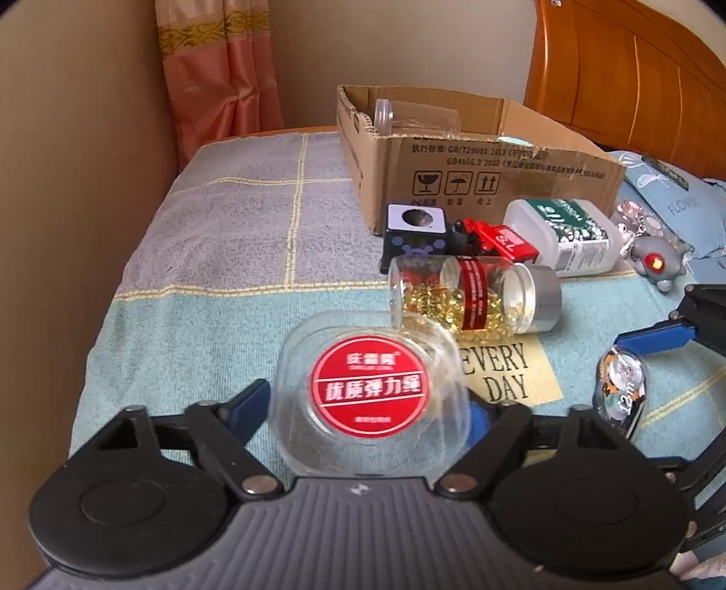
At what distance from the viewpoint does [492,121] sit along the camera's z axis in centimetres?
42.2

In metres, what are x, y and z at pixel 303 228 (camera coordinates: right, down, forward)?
(-0.043, -0.058, 0.254)

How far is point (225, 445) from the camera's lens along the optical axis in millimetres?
74

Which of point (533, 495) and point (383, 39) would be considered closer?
point (533, 495)

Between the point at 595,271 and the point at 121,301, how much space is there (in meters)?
0.354

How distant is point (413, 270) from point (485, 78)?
98.1 cm

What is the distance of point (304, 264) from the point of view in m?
0.228

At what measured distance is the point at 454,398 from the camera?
121 millimetres

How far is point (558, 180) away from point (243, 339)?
264mm

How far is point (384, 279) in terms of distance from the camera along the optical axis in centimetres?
21.9

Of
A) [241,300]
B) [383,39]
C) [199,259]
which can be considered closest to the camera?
[241,300]

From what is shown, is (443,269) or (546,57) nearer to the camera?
(443,269)

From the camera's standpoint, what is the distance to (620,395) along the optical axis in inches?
5.74

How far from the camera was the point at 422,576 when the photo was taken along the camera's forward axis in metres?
0.036

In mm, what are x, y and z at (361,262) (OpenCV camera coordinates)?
(1, -29, 230)

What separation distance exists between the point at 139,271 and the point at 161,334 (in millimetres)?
69

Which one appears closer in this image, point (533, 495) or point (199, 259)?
point (533, 495)

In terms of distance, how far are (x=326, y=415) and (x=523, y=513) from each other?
0.079m

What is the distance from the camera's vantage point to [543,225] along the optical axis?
203 mm

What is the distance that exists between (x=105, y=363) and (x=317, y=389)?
0.146 m

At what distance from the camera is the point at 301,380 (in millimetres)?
122

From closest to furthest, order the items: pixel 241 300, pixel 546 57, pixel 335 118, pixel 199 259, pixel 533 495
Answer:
1. pixel 533 495
2. pixel 241 300
3. pixel 199 259
4. pixel 546 57
5. pixel 335 118

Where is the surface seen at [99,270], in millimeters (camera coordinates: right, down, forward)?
(-416, -54, 421)
